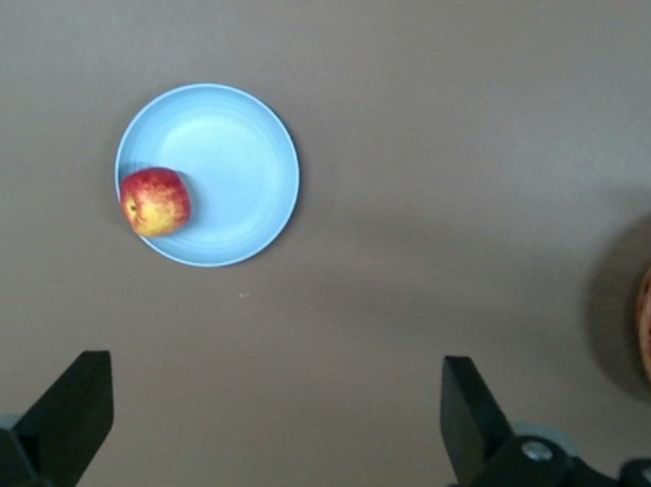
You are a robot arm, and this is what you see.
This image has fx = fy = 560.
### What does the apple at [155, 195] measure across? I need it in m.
Roughly 0.068 meters.

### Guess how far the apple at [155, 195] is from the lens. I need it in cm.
Roughly 57.0 centimeters.

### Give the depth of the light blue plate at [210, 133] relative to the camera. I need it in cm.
Roughly 62.0 centimeters.

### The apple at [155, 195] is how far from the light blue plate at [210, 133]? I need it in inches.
Roughly 3.8 inches.

